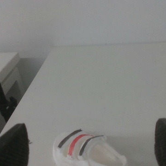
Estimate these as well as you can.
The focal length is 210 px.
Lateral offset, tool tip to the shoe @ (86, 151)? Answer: left: 0.004 m
